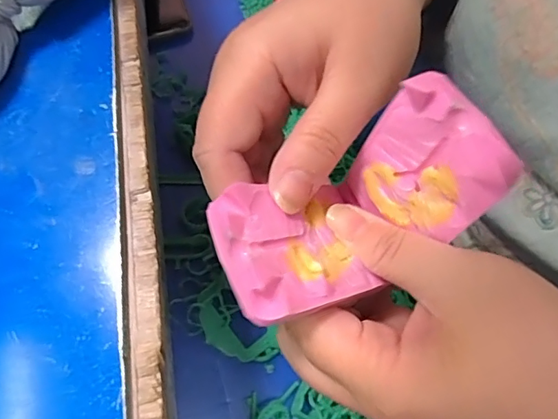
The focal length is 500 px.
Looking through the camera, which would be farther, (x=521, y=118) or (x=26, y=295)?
(x=521, y=118)

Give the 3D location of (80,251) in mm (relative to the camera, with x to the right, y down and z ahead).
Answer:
(-72, 15, 182)

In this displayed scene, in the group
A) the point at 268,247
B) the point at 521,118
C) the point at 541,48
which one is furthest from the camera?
the point at 521,118

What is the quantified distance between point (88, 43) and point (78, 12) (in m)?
0.015

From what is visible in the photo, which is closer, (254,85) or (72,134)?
(254,85)

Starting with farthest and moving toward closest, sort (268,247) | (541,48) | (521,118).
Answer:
(521,118) → (541,48) → (268,247)

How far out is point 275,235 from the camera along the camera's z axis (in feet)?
0.540

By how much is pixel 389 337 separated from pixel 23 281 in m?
0.129

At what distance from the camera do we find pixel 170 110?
0.355 metres

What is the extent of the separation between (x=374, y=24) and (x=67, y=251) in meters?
0.136

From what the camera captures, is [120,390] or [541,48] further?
[541,48]

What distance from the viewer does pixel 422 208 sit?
0.558ft

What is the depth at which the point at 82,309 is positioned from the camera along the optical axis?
0.176 metres

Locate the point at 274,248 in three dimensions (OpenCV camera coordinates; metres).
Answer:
(-0.002, 0.013, 0.162)

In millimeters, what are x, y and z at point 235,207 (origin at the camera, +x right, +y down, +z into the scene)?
(-14, -1, 161)

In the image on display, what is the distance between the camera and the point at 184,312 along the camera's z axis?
0.308 metres

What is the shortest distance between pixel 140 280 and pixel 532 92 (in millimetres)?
171

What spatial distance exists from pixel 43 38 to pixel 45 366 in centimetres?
13.2

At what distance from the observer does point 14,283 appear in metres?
0.178

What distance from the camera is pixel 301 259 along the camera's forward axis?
16.6 cm

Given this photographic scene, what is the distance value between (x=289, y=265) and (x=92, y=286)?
0.237ft

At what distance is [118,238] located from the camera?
0.605ft

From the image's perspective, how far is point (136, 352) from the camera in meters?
0.175
